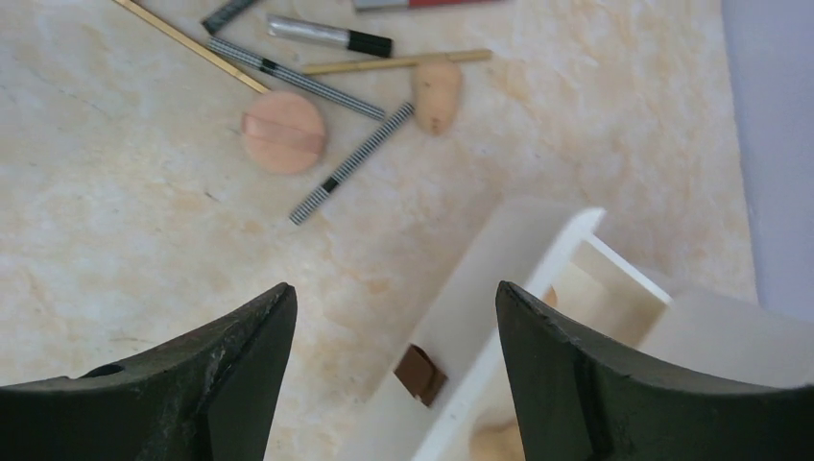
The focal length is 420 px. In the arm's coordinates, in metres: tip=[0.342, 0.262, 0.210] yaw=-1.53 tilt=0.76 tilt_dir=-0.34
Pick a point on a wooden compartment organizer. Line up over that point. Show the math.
Wooden compartment organizer: pixel (538, 249)
Where the gripper would land: (319, 218)
Offset right in the picture ≈ 0.099 m
Offset up in the picture ≈ -0.002 m
Picture right, in the arm's axes = (cos(yaw), sin(yaw)) = (cos(-1.53), sin(-1.53)) = (0.041, -0.999)
Picture up, in the arm's axes = (-sin(yaw), cos(yaw)) = (0.999, 0.041)
Move = offset right × picture right + offset up × picture up = 0.099 × (0.041, -0.999) + (-0.002) × (0.999, 0.041) = (0.002, -0.099) m
Goal = tip + move = (0.342, 0.262) + (0.002, -0.099) = (0.344, 0.163) m
Distance to move = √(0.002² + (-0.099)²) = 0.099 m
Already lined up (within 0.02 m)? 0.099 ≥ 0.02, so no
